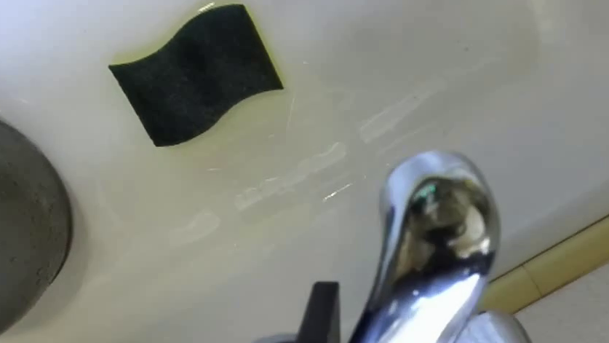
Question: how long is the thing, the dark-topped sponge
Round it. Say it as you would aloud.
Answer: eleven centimetres

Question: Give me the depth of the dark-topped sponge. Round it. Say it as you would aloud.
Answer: forty-two centimetres

